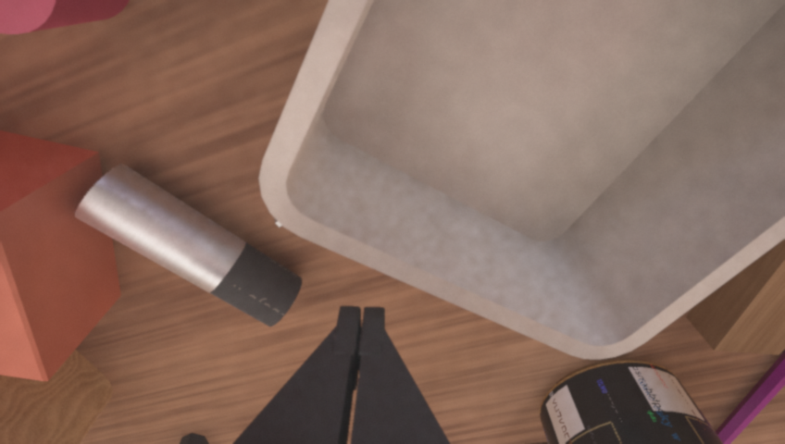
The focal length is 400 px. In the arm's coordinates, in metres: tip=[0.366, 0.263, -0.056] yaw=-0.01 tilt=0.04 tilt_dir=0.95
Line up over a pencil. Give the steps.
Pencil: at (753, 401)
Going straight down, the gripper lands at: (370, 251)
Offset right in the image ≈ 0.181 m
Offset up in the image ≈ -0.081 m
Image right, in the arm's axes = (cos(yaw), sin(yaw)) = (cos(-0.01), sin(-0.01)) = (1.000, -0.010)
Image up, in the arm's axes = (-sin(yaw), cos(yaw)) = (0.010, 1.000)
Move = offset right × image right + offset up × image up = 0.181 × (1.000, -0.010) + (-0.081) × (0.010, 1.000) = (0.180, -0.083) m
Target = tip + move = (0.366, 0.263) + (0.180, -0.083) = (0.546, 0.180) m
Length of the move = √(0.180² + (-0.083)²) = 0.198 m
Lined up before the move (within 0.02 m)? 0.198 ≥ 0.02, so no
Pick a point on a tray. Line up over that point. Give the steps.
Tray: at (542, 154)
Going straight down, the gripper lands at: (370, 251)
Offset right in the image ≈ 0.055 m
Offset up in the image ≈ 0.041 m
Image right, in the arm's axes = (cos(yaw), sin(yaw)) = (cos(-0.01), sin(-0.01)) = (1.000, -0.010)
Image up, in the arm's axes = (-sin(yaw), cos(yaw)) = (0.010, 1.000)
Move = offset right × image right + offset up × image up = 0.055 × (1.000, -0.010) + 0.041 × (0.010, 1.000) = (0.055, 0.040) m
Target = tip + move = (0.366, 0.263) + (0.055, 0.040) = (0.421, 0.303) m
Length of the move = √(0.055² + 0.040²) = 0.068 m
Lined up before the move (within 0.02 m)? 0.068 ≥ 0.02, so no
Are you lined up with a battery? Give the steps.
Battery: at (189, 244)
Going straight down, the gripper lands at: (370, 251)
Offset right in the image ≈ -0.056 m
Offset up in the image ≈ 0.014 m
Image right, in the arm's axes = (cos(yaw), sin(yaw)) = (cos(-0.01), sin(-0.01)) = (1.000, -0.010)
Image up, in the arm's axes = (-sin(yaw), cos(yaw)) = (0.010, 1.000)
Move = offset right × image right + offset up × image up = -0.056 × (1.000, -0.010) + 0.014 × (0.010, 1.000) = (-0.056, 0.015) m
Target = tip + move = (0.366, 0.263) + (-0.056, 0.015) = (0.310, 0.278) m
Length of the move = √((-0.056)² + 0.015²) = 0.058 m
Lined up (within 0.02 m)? 0.058 ≥ 0.02, so no
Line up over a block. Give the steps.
Block: at (747, 308)
Going straight down, the gripper lands at: (370, 251)
Offset right in the image ≈ 0.133 m
Offset up in the image ≈ -0.010 m
Image right, in the arm's axes = (cos(yaw), sin(yaw)) = (cos(-0.01), sin(-0.01)) = (1.000, -0.010)
Image up, in the arm's axes = (-sin(yaw), cos(yaw)) = (0.010, 1.000)
Move = offset right × image right + offset up × image up = 0.133 × (1.000, -0.010) + (-0.010) × (0.010, 1.000) = (0.133, -0.011) m
Target = tip + move = (0.366, 0.263) + (0.133, -0.011) = (0.499, 0.252) m
Length of the move = √(0.133² + (-0.011)²) = 0.133 m
Lined up before the move (within 0.02 m)? 0.133 ≥ 0.02, so no
